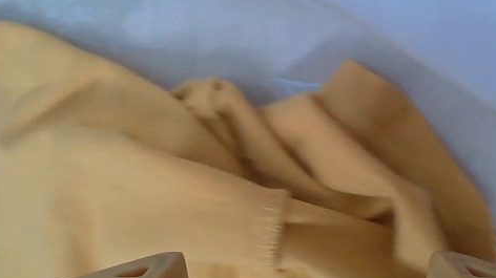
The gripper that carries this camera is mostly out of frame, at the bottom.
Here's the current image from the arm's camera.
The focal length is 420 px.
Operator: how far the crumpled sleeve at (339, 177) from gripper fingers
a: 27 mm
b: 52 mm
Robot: b
